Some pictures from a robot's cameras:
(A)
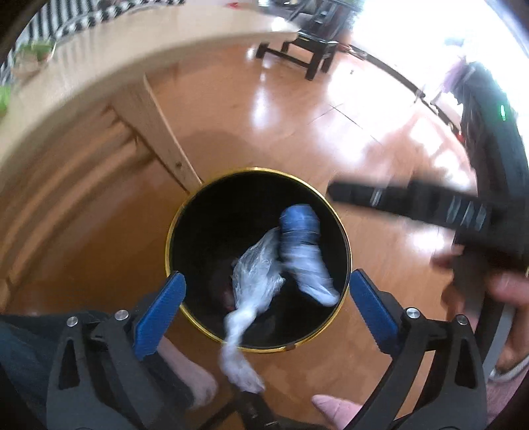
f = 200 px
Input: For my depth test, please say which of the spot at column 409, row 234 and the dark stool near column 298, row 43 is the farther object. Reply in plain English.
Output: I'd go with the dark stool near column 298, row 43.
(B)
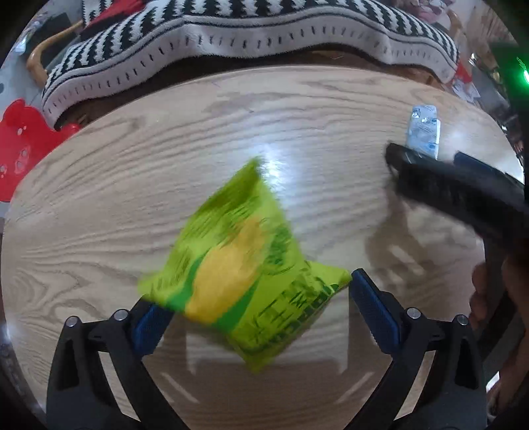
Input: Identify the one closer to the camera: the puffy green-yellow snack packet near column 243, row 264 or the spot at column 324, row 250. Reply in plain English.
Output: The puffy green-yellow snack packet near column 243, row 264 is closest.
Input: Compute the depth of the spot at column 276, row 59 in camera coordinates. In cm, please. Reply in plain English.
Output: Its depth is about 44 centimetres.
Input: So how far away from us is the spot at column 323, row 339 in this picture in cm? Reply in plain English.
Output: About 10 centimetres from the camera.
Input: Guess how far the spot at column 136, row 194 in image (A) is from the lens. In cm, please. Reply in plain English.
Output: The camera is 52 centimetres from the spot at column 136, row 194 in image (A).
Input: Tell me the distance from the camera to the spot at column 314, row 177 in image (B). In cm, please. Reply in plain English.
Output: Around 14 centimetres.
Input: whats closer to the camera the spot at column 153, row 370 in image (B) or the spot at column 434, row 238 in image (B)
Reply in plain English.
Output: The spot at column 153, row 370 in image (B) is closer.
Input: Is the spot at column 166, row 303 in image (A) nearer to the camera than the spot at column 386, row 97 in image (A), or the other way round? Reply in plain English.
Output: The nearer one is the spot at column 166, row 303 in image (A).
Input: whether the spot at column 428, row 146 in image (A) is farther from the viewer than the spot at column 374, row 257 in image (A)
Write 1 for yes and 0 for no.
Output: 1
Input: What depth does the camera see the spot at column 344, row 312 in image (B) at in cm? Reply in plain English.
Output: 11 centimetres from the camera.
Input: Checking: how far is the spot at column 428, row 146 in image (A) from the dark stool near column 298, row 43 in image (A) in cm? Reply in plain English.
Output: Approximately 121 centimetres.
